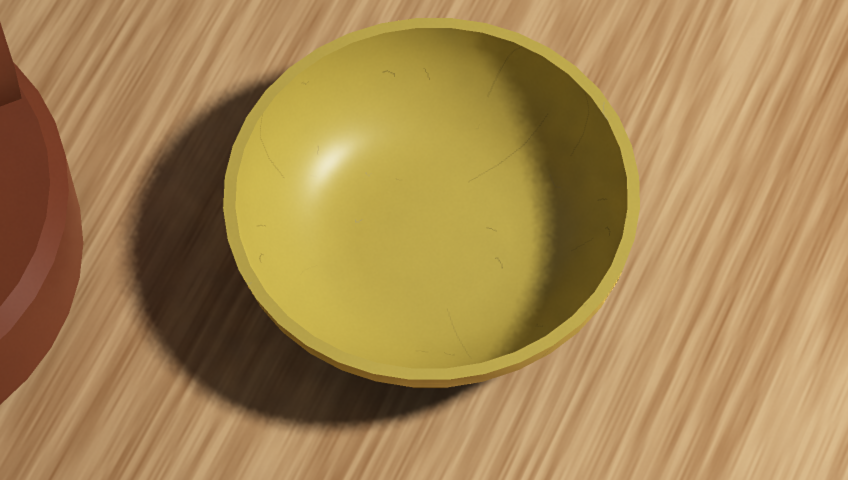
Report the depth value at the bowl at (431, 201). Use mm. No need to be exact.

695 millimeters

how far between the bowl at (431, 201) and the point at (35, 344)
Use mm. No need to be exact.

107 millimeters

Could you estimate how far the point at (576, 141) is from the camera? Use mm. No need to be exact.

690 millimeters

